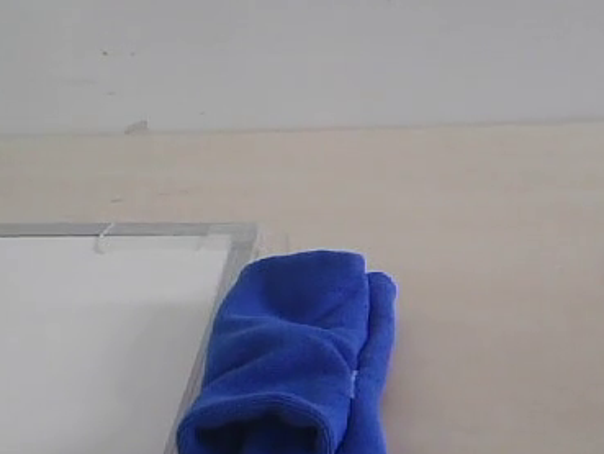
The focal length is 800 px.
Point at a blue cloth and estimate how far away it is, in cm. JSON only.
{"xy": [280, 426], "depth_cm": 32.9}
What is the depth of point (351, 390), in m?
0.35
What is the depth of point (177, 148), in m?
0.65
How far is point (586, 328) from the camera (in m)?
0.43
